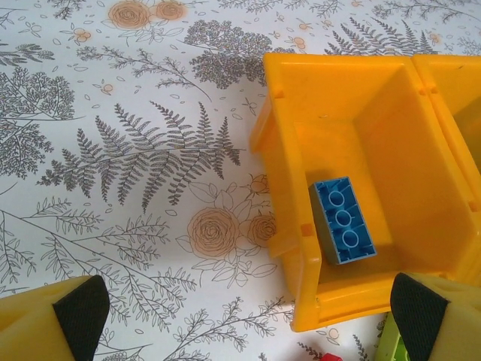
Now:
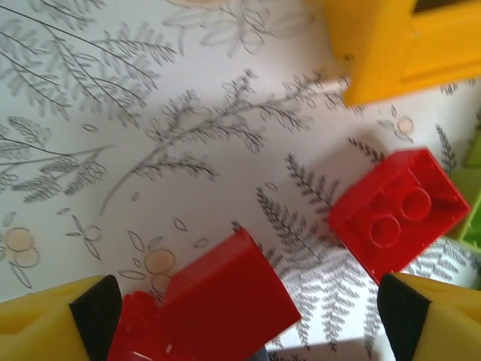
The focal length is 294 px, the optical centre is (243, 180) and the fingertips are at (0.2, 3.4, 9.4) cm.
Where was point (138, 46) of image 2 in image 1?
[176, 280]
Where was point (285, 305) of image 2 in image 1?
out of view
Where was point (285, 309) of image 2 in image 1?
out of view
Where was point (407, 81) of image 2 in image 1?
[323, 321]
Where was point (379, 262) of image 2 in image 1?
out of view
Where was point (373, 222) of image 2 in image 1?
out of view
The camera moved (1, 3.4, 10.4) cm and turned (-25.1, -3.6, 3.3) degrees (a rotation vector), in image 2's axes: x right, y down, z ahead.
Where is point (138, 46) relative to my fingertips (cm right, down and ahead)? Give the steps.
Same point in image 1: (176, 280)
Lens distortion: small
Corrected for the turn = (176, 280) rotated by (25.1, 3.6, -3.3) degrees = (200, 150)
Shift in y = 150 - 46 = 104 px
Pixels from centre = 150 - 180 = -30 px
Depth = (focal length * move down - pixels from centre * move ahead) / shift = (294 * 3.4 - (-30) * 10.4) / 104 = (999.6 - (-312)) / 104 = 1311.6 / 104 = 12.6 cm
Right of the camera = (x - centre x) * depth / focal length = (138 - 243) * 12.6 / 294 = -4.5 cm
Down from the camera = (y - centre y) * depth / focal length = (46 - 180) * 12.6 / 294 = -5.7 cm
From the fingertips = (right, down, depth) - fingertips = (-4.5, -5.7, 12.6) - (0.2, 3.4, 9.4) = (-4.7, -9.1, 3.2) cm
Between the fingers? no
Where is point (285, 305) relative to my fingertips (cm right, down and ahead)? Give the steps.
Same point in image 1: out of view, so can't triangulate
Depth by eye ≈ 10.0 cm
Right of the camera = (x - centre x) * depth / focal length = (285 - 243) * 10.0 / 294 = 1.4 cm
Down from the camera = (y - centre y) * depth / focal length = (305 - 180) * 10.0 / 294 = 4.3 cm
From the fingertips = (right, down, depth) - fingertips = (1.4, 4.3, 10.0) - (0.2, 3.4, 9.4) = (1.2, 0.9, 0.6) cm
Between the fingers? maybe
